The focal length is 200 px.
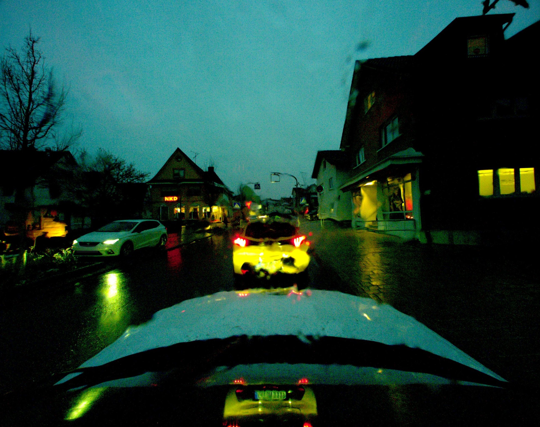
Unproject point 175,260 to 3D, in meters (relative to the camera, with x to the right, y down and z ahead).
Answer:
(-3.41, 1.65, 7.04)

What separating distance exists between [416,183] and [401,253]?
364 centimetres

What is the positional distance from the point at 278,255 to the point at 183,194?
34.0 metres

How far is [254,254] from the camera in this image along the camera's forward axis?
14.3ft

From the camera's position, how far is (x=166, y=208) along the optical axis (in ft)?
111

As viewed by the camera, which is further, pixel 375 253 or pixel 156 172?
pixel 156 172

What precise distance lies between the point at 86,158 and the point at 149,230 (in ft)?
13.5

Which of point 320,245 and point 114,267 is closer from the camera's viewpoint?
point 114,267

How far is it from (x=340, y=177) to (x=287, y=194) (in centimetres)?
588

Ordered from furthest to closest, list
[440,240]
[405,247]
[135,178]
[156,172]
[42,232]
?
[156,172], [135,178], [42,232], [440,240], [405,247]

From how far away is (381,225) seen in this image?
11.4 metres

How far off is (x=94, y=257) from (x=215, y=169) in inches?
536

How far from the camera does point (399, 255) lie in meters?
6.21

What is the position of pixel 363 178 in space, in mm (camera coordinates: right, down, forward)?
(5385, -1997, 12148)

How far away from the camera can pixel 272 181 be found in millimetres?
22289

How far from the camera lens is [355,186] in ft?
44.9

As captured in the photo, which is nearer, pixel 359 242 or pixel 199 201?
pixel 359 242

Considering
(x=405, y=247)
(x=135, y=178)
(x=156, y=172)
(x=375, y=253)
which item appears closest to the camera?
(x=375, y=253)

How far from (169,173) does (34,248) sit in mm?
26786

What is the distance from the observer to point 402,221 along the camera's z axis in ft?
31.1

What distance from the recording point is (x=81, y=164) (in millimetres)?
5868

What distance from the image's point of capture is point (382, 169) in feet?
31.5

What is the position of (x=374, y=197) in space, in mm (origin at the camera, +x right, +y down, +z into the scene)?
(6843, -999, 13708)
